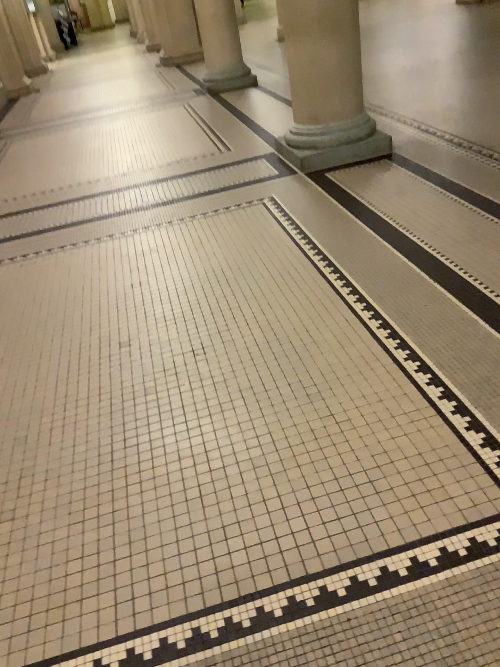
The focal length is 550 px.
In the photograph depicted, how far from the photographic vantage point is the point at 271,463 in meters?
1.75

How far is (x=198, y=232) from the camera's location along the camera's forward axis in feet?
11.6

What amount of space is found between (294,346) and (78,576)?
3.83ft

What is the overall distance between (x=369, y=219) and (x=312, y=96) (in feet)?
4.51

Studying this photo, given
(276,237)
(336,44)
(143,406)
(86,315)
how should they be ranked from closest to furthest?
1. (143,406)
2. (86,315)
3. (276,237)
4. (336,44)

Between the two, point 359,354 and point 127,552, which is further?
point 359,354

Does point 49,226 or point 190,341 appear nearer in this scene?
point 190,341

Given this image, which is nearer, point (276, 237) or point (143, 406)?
point (143, 406)

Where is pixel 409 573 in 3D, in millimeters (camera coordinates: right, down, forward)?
(390, 602, 1344)

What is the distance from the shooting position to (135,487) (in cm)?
176

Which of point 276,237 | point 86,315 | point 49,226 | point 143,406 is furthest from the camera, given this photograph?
point 49,226

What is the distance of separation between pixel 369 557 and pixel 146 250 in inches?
97.7

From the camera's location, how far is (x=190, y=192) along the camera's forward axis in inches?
168

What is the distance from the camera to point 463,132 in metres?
4.45

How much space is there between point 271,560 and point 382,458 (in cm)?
47

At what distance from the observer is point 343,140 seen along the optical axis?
13.8 feet

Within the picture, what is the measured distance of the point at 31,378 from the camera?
7.95ft

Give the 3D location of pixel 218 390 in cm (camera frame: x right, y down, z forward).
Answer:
(-11, 25, 211)

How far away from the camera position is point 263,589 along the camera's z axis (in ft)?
4.54

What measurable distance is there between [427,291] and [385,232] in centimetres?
71

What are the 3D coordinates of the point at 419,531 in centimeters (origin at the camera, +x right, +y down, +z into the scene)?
(45, 54, 144)

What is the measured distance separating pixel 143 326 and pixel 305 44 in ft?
8.24

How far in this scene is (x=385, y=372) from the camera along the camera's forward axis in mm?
2023
